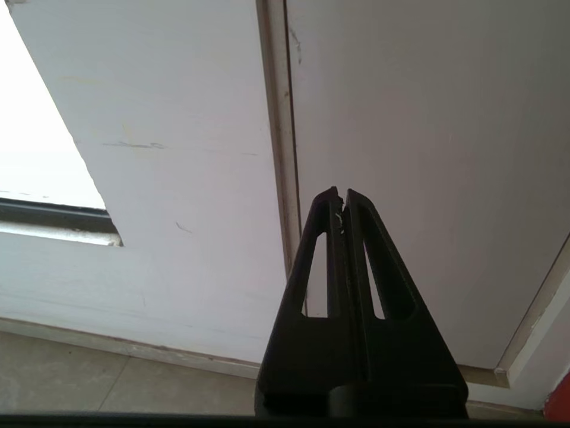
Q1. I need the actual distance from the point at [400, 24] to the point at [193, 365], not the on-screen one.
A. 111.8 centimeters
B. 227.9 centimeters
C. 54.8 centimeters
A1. A. 111.8 centimeters

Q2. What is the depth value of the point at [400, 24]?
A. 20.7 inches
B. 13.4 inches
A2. A. 20.7 inches

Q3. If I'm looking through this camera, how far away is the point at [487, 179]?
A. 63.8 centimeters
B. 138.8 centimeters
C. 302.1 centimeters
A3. A. 63.8 centimeters

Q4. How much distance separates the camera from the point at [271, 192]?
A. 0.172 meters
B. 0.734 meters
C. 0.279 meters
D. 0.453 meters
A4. B. 0.734 meters

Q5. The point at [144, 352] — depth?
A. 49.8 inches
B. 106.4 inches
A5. A. 49.8 inches

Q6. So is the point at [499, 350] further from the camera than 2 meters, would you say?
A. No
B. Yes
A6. A. No

